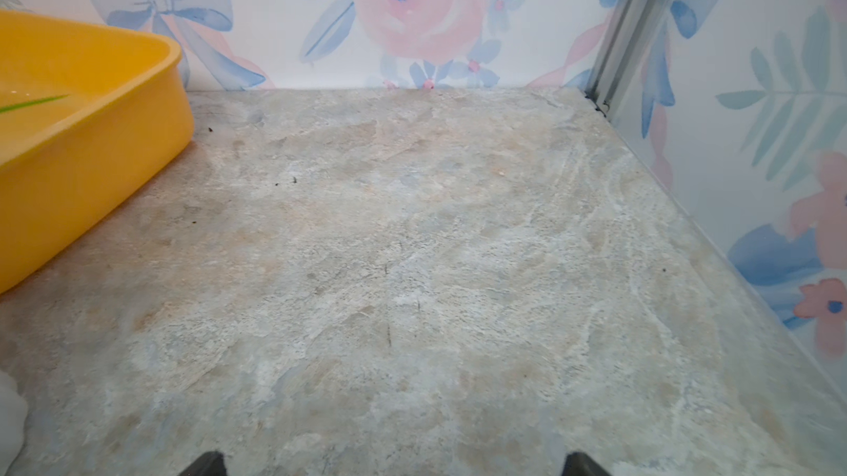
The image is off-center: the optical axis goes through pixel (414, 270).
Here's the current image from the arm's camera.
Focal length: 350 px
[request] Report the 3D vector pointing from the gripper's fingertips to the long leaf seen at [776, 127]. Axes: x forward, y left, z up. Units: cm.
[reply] (16.4, -27.6, 14.9)
